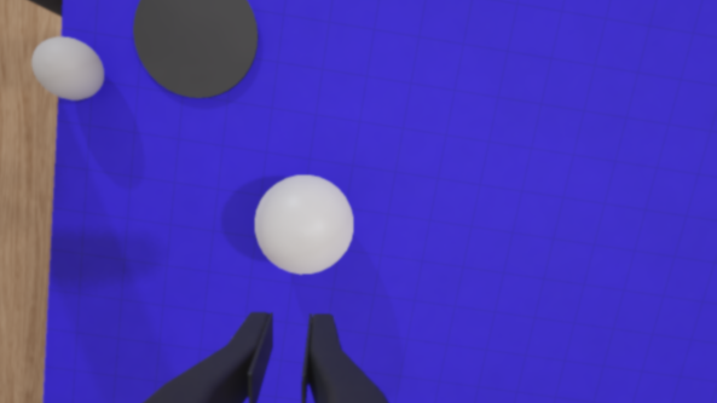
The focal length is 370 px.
Does the extended centerline of the gripper come within 0.02 meters of the ball at (304, 224)?
A. Yes
B. No
Answer:
A.
which way to nudge the arm for pixel (666, 119), left or right
A. left
B. right
Answer:
B.
fingers to the coaster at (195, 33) how far
A. 0.615 meters
B. 0.236 meters
C. 0.992 meters
D. 0.381 meters
Answer:
B.
How far should you strafe to line up with the ball at (68, 68)?
A. right: 0.155 meters
B. left: 0.155 meters
Answer:
B.
What depth would a depth sensor at the camera report for the ball at (68, 68)?
A. 0.058 meters
B. 0.234 meters
C. 0.147 meters
D. 0.092 meters
Answer:
B.
Is pixel (700, 205) less than 0.5 meters from where the fingers end?
A. Yes
B. No
Answer:
A.
